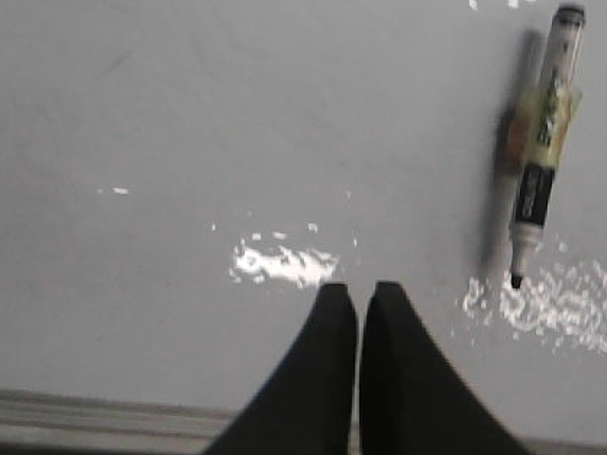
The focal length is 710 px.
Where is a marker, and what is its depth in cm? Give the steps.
Location: (548, 103)
Endpoints: (512, 242), (572, 5)
Apparent size = √((572 - 512)² + (242 - 5)²) = 244 px
Physical size ≈ 11.3 cm
Depth = focal length × physical size / apparent size = 710 × 11.3 / 244 = 32.9 cm
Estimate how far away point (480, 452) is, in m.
0.070
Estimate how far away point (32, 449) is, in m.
0.256
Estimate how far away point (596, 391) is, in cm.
35.1
